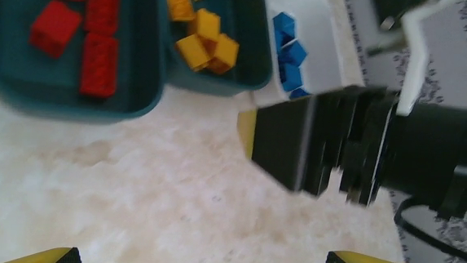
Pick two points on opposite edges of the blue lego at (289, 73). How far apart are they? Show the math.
Real size: about 4.3 cm
Endpoints: (288, 64), (293, 90)
Apparent size = sqrt((293 - 288)^2 + (90 - 64)^2) = 26 px
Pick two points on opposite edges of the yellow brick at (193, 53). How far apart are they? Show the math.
Real size: about 4.3 cm
Endpoints: (185, 38), (202, 69)
Apparent size = sqrt((202 - 185)^2 + (69 - 38)^2) = 35 px
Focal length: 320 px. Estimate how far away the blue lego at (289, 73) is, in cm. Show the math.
Depth = focal length * real size / apparent size = 320 * 4.3 / 26 = 52.9 cm
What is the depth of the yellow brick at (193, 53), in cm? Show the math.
Depth = focal length * real size / apparent size = 320 * 4.3 / 35 = 39.3 cm
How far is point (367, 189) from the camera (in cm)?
17.2
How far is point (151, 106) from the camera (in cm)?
31.5
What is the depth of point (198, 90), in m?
0.412
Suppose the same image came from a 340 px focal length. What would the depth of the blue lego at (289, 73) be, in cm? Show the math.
Depth = focal length * real size / apparent size = 340 * 4.3 / 26 = 56.2 cm
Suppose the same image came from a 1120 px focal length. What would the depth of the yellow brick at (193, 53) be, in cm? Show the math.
Depth = focal length * real size / apparent size = 1120 * 4.3 / 35 = 137.6 cm
